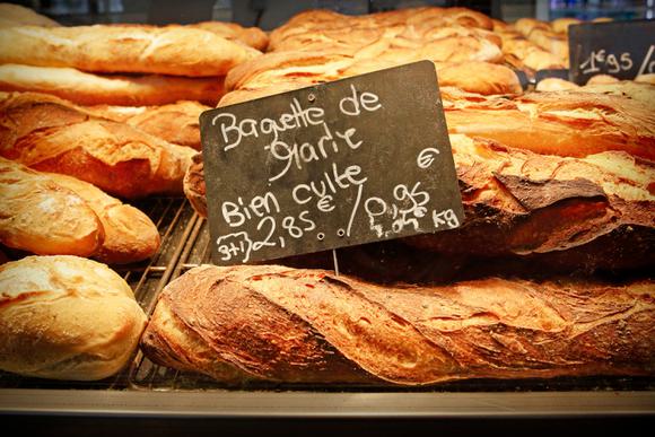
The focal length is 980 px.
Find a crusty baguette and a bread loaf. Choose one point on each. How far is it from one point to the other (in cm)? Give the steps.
Crusty baguette: pixel (343, 68), depth ≈ 94.2 cm
Bread loaf: pixel (373, 24), depth ≈ 120.7 cm
Gap in the image plane ≈ 10.3 cm
Depth gap = 120.7 - 94.2 = 26.5 cm
Straight-line distance = √(gap in the image plane² + depth gap²) = √(10.3² + 26.5²) = 28.4 cm
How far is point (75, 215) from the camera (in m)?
0.838
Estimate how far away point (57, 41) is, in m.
1.100
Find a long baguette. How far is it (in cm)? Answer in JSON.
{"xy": [536, 206], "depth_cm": 73.9}
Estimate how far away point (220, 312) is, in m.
0.725
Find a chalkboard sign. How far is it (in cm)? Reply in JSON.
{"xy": [329, 167], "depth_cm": 74.4}
